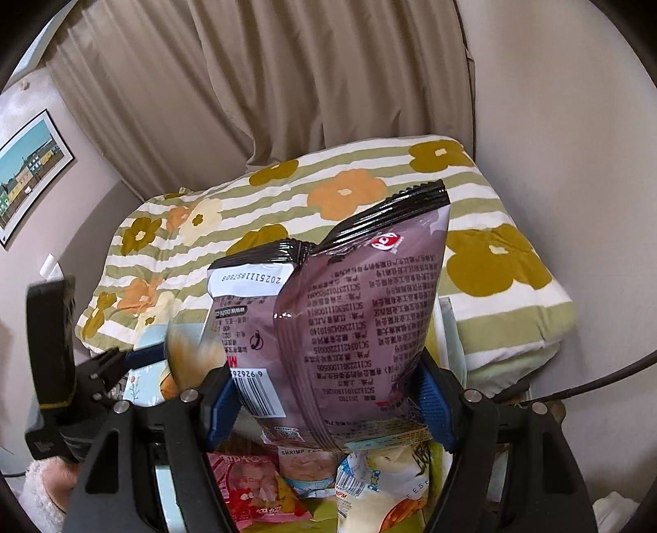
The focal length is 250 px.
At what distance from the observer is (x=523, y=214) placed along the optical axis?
696 millimetres

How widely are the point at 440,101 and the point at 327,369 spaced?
4.258ft

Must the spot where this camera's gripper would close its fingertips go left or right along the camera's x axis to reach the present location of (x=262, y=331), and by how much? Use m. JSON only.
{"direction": "left", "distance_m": 0.025}

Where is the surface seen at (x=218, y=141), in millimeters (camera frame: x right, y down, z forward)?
(-635, -794, 1179)

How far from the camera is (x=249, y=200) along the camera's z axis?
1.049 m

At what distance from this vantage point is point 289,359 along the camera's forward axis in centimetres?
8.6

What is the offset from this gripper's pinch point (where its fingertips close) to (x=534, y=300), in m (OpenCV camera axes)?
(0.406, 0.004, 0.244)

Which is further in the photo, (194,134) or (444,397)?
(194,134)

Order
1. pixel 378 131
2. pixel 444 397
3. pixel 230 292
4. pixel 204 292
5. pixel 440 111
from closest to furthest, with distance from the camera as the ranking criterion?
pixel 444 397, pixel 230 292, pixel 204 292, pixel 440 111, pixel 378 131

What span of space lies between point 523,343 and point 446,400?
460 mm

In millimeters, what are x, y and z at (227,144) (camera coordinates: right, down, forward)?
(-582, -777, 1202)

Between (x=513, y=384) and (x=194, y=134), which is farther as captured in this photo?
(x=194, y=134)

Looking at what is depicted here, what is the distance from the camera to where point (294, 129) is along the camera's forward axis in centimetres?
111.6

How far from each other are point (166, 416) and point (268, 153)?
1.428m

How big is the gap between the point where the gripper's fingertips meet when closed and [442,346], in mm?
106

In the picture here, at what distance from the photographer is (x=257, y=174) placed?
1.138 metres

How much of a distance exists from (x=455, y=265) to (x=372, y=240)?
1.649 ft

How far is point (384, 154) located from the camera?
932 mm

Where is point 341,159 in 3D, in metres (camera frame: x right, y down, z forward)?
(0.053, -0.513, 0.982)

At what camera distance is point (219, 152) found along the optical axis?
1245 mm

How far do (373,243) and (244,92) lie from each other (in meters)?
1.276

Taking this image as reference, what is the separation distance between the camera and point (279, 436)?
0.336ft

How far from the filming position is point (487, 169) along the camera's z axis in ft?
3.023

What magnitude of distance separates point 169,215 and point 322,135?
97.9 centimetres

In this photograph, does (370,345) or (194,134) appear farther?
(194,134)

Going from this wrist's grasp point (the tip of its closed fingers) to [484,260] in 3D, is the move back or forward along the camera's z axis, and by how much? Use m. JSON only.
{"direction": "forward", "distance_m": 0.358}

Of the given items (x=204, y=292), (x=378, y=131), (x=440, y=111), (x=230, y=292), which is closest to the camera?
(x=230, y=292)
